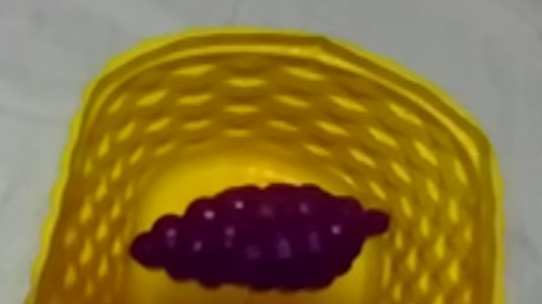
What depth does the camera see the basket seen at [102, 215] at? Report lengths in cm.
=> The z-distance from the camera to the basket seen at [102, 215] is 26 centimeters.
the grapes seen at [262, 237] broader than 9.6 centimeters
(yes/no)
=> No.
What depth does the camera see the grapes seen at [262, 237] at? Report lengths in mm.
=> The range from the camera to the grapes seen at [262, 237] is 272 millimeters.
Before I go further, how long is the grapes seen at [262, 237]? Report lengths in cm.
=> Taking its longest dimension, the grapes seen at [262, 237] measures about 11 centimeters.
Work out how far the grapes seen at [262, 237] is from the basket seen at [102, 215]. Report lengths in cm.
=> The straight-line distance between the grapes seen at [262, 237] and the basket seen at [102, 215] is 7 centimeters.
